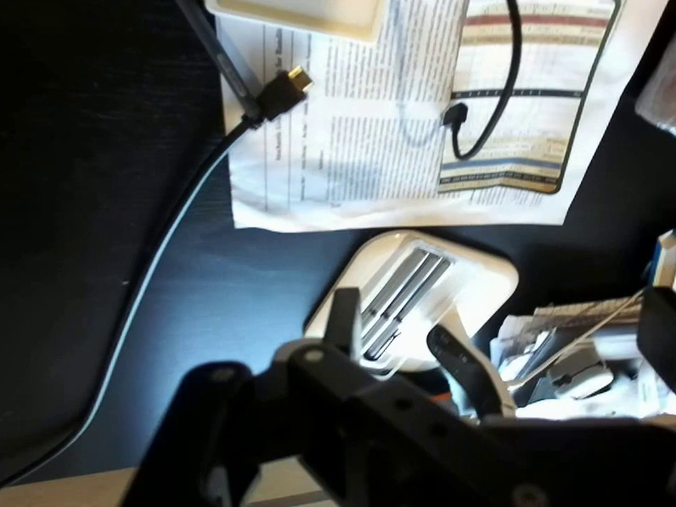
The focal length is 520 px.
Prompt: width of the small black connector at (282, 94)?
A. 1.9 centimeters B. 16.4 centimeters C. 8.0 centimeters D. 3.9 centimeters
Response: A

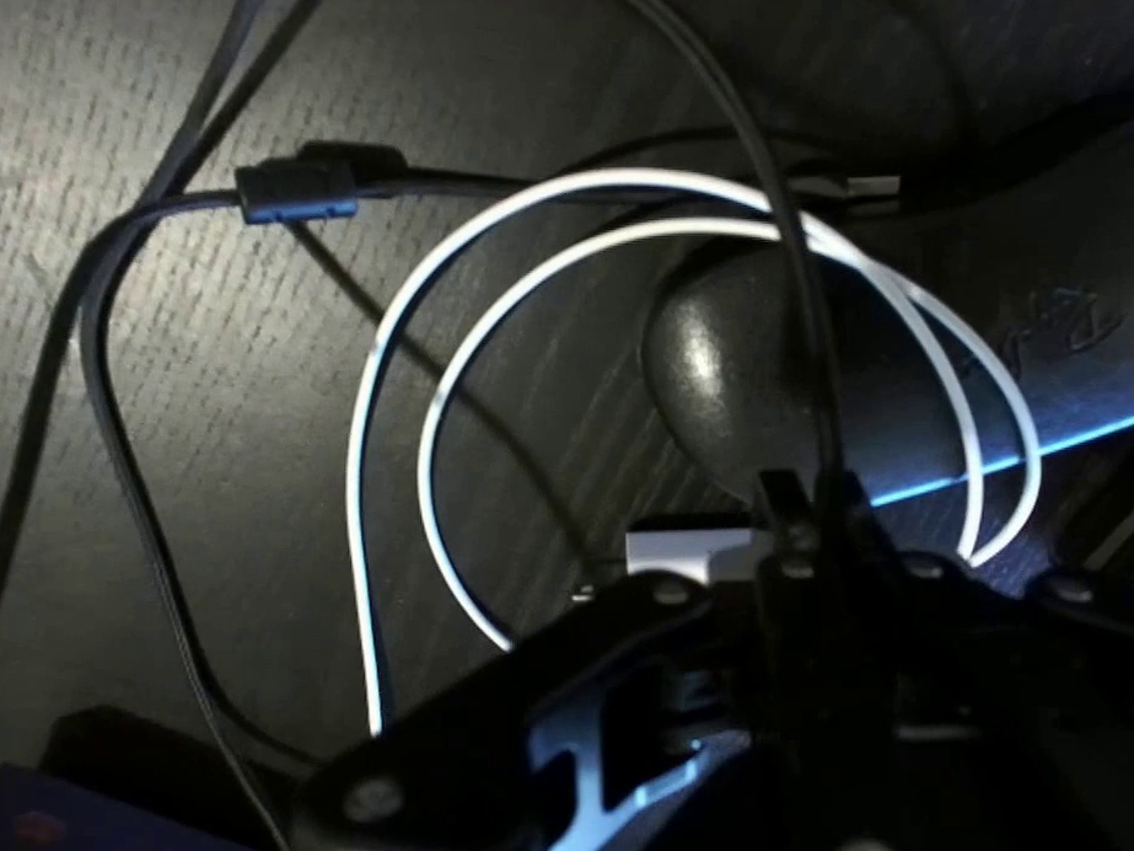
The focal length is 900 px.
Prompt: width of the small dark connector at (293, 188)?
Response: 1.4 centimeters

